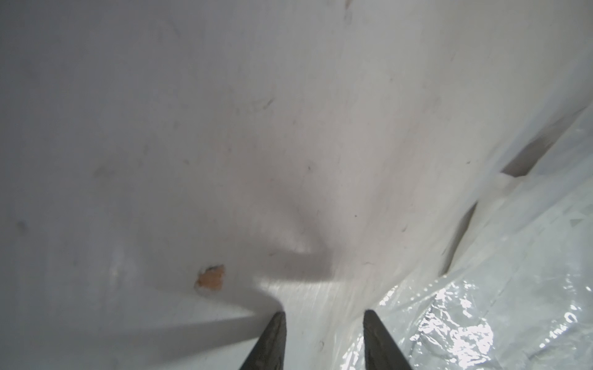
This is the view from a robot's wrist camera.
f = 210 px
The estimated depth of the point at [124, 154] from the camera is 45 mm.
The estimated depth of the point at [300, 176] from the camera is 70 mm.
The estimated depth of the point at [443, 42] from the camera is 77 mm.
